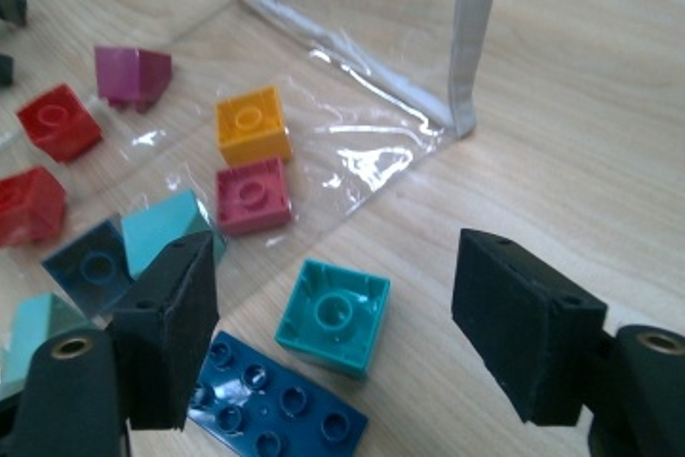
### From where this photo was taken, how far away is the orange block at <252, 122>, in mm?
201 mm

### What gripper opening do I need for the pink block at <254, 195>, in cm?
3.2 cm

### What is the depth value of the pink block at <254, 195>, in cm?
18.8 cm

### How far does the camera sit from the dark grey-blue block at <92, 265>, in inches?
6.8 in

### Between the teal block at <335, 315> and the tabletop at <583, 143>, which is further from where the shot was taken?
the tabletop

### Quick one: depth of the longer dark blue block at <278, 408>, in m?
0.140 m

